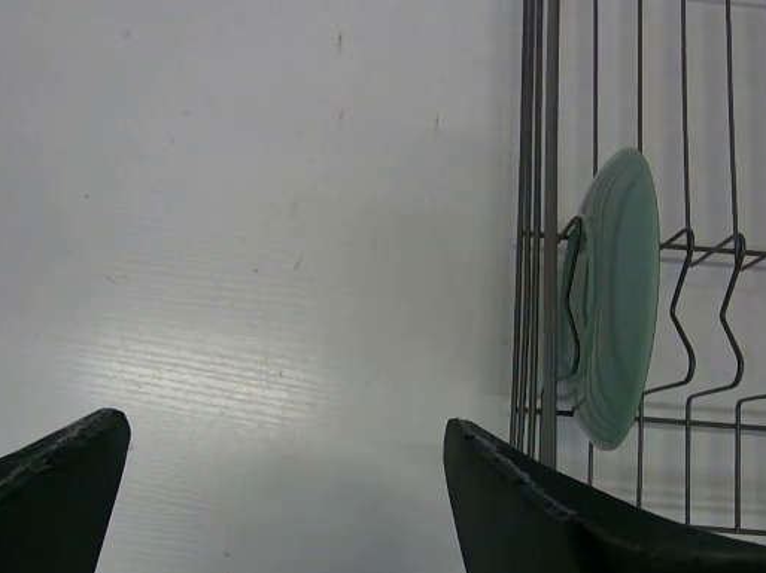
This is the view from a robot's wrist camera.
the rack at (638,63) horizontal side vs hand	Right.
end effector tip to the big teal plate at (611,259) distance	7 inches.
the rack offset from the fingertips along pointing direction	13 inches.
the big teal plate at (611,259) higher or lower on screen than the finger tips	Higher.
